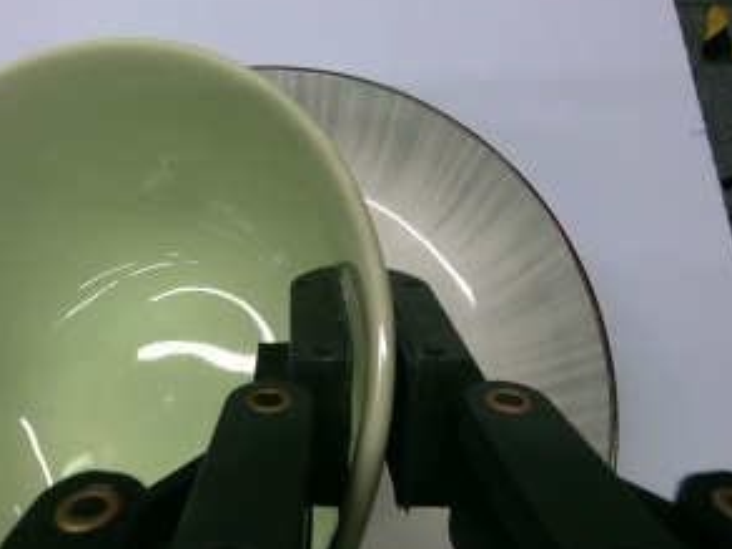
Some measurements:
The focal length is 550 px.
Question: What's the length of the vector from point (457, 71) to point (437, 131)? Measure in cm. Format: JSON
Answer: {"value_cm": 5.7}

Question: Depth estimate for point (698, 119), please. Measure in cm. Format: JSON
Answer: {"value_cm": 18.3}

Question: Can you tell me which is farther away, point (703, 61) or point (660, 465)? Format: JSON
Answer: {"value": "point (703, 61)"}

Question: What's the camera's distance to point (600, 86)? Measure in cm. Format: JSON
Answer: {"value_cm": 19.0}

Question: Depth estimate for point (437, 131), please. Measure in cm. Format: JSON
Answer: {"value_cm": 15.0}

